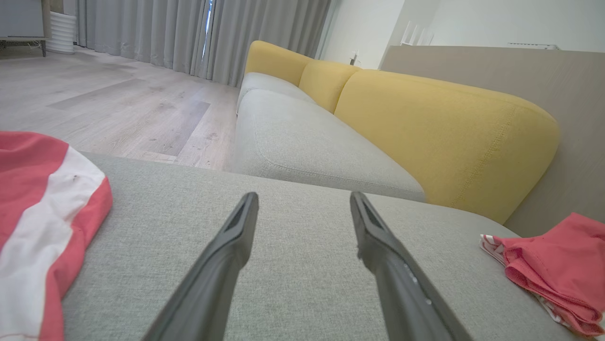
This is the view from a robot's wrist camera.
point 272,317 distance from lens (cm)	16.9
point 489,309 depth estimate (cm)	24.4
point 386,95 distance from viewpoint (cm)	109.9
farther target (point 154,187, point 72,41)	point 72,41
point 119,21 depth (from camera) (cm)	265.3
